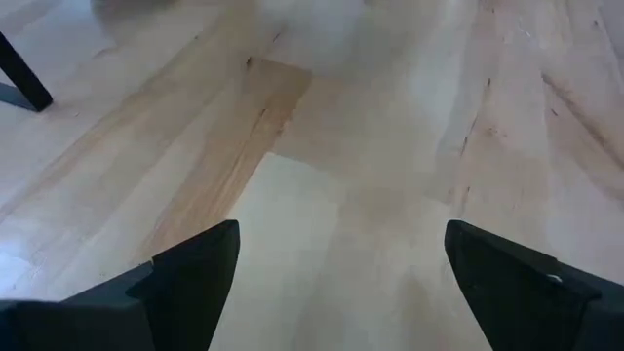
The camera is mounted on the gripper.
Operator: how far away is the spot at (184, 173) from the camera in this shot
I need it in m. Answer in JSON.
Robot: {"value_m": 0.150}
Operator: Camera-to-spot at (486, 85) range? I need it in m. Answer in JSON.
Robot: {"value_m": 0.198}
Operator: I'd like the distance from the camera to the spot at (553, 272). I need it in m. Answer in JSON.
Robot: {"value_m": 0.069}
